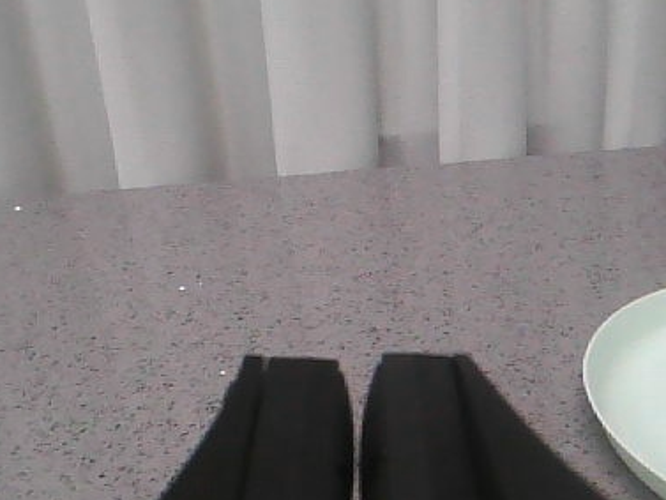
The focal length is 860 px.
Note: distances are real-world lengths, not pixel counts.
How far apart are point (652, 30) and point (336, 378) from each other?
638 mm

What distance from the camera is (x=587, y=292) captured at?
0.491 metres

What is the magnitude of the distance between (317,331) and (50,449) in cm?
14.9

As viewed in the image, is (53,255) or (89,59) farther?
(89,59)

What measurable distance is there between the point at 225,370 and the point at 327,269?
0.392 feet

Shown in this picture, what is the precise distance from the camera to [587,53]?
689 millimetres

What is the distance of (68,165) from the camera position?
764 millimetres

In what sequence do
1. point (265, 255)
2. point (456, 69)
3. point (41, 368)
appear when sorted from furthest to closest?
point (456, 69), point (265, 255), point (41, 368)

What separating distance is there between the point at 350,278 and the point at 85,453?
0.196 m

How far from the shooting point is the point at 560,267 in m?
0.521

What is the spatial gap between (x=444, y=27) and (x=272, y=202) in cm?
19.2

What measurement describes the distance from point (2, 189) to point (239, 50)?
0.235 metres

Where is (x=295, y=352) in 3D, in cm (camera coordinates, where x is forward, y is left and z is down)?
(46.4, 2.0, 5.4)

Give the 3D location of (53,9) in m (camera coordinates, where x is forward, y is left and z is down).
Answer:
(0.701, 0.224, -0.194)

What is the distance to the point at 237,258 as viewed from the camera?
0.579 meters

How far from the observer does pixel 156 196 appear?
0.704m

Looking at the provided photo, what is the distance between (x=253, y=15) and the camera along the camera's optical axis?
689mm

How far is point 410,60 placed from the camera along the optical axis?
0.707 meters

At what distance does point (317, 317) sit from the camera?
0.497 m

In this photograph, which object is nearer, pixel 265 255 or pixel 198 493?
pixel 198 493

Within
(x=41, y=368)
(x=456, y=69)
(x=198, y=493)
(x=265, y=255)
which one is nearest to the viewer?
(x=198, y=493)

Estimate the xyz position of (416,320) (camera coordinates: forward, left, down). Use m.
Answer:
(0.482, -0.046, 0.039)

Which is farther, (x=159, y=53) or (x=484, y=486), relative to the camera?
(x=159, y=53)
